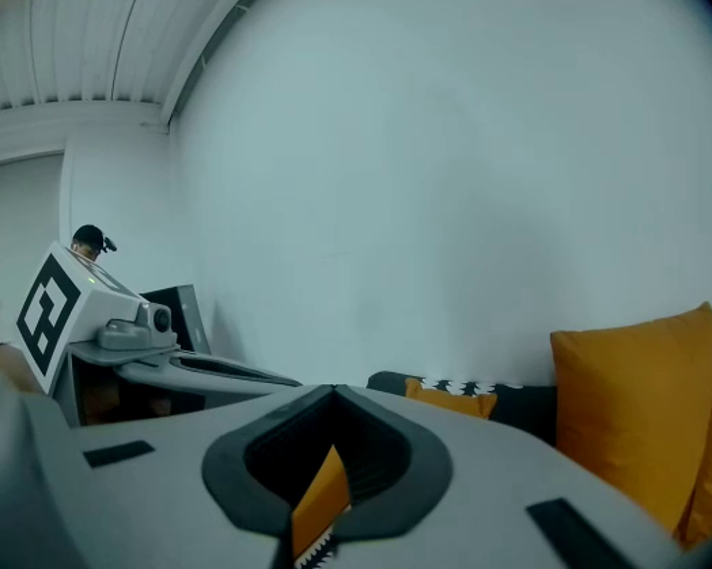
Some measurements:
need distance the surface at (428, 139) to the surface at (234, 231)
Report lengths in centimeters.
roughly 91.3 centimetres

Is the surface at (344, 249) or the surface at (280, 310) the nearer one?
the surface at (344, 249)

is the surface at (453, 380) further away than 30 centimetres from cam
yes

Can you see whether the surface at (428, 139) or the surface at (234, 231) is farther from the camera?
the surface at (234, 231)

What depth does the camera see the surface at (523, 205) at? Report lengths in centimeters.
roughly 33.4 centimetres

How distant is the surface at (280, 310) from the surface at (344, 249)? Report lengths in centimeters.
roughly 41.4 centimetres

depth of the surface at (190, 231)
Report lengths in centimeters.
roughly 128.0 centimetres

